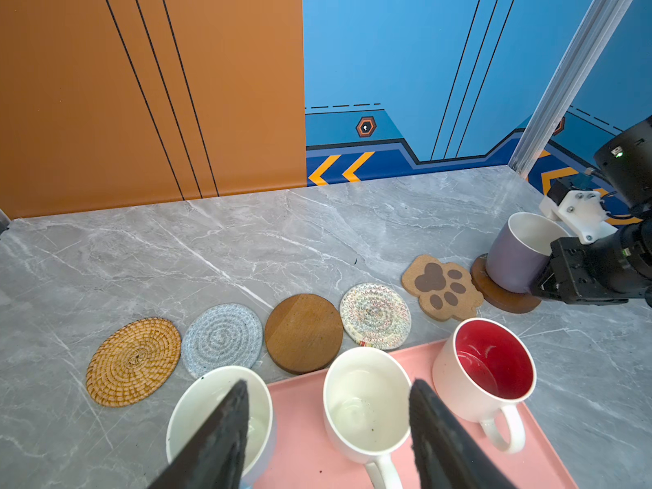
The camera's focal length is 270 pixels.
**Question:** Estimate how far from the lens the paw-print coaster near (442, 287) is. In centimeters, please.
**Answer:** The z-distance from the camera to the paw-print coaster near (442, 287) is 44.3 cm.

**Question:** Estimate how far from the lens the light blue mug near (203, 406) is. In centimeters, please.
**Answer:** The z-distance from the camera to the light blue mug near (203, 406) is 25.4 cm.

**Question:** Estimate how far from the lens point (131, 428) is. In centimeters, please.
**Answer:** The z-distance from the camera to point (131, 428) is 31.5 cm.

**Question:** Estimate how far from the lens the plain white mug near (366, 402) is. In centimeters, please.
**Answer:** The z-distance from the camera to the plain white mug near (366, 402) is 32.0 cm.

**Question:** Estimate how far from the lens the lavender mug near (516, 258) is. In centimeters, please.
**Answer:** The z-distance from the camera to the lavender mug near (516, 258) is 38.1 cm.

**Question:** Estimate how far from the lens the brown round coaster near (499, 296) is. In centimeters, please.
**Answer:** The z-distance from the camera to the brown round coaster near (499, 296) is 43.2 cm.

